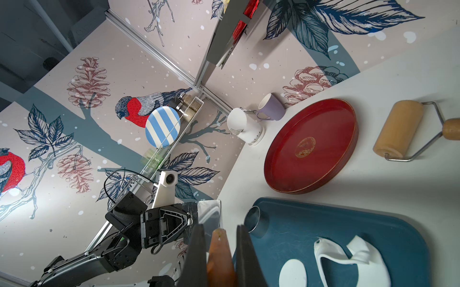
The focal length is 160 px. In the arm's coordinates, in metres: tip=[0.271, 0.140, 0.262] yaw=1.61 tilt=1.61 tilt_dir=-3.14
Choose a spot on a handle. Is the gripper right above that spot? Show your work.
Handle: pixel (221, 253)
Where the gripper would land: below the image
Error right in the image ≈ 0.003 m
Error up in the image ≈ -0.017 m, ignoring height (the point only appears above the landing spot because of the viewpoint)
Image right, in the arm's axes = (cos(yaw), sin(yaw)) = (cos(1.61), sin(1.61)) = (-0.039, 0.999)
Image up, in the arm's axes = (-sin(yaw), cos(yaw)) = (-0.999, -0.039)
Move = error right * image right + error up * image up = 0.003 * (-0.039, 0.999) + (-0.017) * (-0.999, -0.039) = (0.017, 0.004) m
Goal = tip + move = (0.271, 0.140) + (0.017, 0.004) = (0.288, 0.144) m
Distance to move = sqrt(0.017^2 + 0.004^2) = 0.017 m
Lined up (within 0.02 m)? 0.017 < 0.02, so yes
